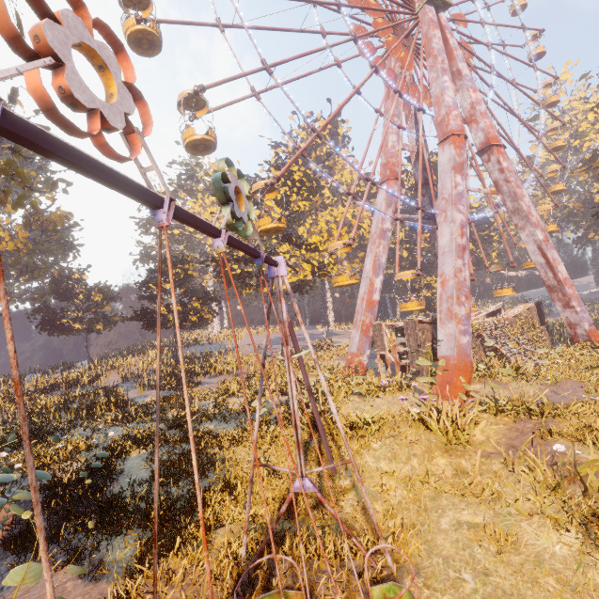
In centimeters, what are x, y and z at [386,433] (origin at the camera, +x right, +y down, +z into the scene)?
(283, 439, 982)

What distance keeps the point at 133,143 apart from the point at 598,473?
10.6 metres

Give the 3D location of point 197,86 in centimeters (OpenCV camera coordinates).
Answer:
(-495, -1029, 1456)

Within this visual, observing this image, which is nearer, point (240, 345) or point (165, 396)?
point (165, 396)

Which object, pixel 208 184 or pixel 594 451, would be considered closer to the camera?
pixel 594 451

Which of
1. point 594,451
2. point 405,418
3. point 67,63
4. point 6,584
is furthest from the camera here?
point 405,418

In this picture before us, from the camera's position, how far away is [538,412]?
1061cm

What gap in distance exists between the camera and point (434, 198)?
2437cm

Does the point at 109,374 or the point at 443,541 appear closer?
the point at 443,541

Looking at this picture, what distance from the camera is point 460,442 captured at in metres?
9.09

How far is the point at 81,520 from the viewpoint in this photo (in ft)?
28.4

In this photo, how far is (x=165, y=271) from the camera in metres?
30.1

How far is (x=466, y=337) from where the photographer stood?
15305 millimetres

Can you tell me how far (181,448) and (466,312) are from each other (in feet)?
49.9

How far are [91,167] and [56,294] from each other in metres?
38.4

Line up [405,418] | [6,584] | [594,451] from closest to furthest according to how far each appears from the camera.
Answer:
[6,584], [594,451], [405,418]

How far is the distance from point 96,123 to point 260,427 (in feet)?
41.2

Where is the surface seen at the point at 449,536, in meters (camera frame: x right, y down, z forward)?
(3.08, 4.88, 6.20)

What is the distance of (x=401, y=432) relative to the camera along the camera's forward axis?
962 cm

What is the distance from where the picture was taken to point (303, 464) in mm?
5954

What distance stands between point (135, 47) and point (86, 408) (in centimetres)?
2073

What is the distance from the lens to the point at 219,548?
21.8 feet

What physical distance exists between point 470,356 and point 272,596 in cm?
1407
